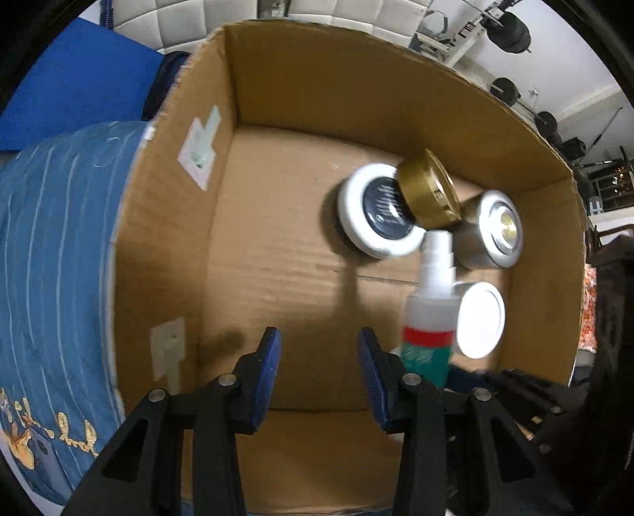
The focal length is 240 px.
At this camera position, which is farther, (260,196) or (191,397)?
(260,196)

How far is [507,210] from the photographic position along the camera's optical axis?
0.16 metres

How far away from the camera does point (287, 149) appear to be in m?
0.18

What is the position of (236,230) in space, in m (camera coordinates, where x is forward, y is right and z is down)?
(0.178, -0.061, -0.030)

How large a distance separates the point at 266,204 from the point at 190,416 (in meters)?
0.15

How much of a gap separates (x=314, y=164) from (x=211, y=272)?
119mm

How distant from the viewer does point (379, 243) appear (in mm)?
161

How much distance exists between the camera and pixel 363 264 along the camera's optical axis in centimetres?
19.1

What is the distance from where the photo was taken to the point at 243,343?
0.18 meters

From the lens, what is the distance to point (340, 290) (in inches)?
7.41

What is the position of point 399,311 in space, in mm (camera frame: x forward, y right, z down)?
(195, 69, 35)

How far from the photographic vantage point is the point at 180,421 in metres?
0.06

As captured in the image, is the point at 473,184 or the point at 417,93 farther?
the point at 473,184

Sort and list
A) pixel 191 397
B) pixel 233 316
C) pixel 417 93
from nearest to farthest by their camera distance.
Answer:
pixel 191 397 < pixel 417 93 < pixel 233 316

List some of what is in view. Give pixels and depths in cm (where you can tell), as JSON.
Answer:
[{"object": "gold tin", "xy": [429, 195], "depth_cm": 15.4}, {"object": "rack", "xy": [511, 31]}, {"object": "white lid-topped jar", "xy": [480, 319]}, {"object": "blue mat", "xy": [75, 79]}, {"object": "black label", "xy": [377, 212]}, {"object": "silver tin", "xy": [491, 230]}]

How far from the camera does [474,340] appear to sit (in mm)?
155

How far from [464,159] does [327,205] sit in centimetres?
14.0

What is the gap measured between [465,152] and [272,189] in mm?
174
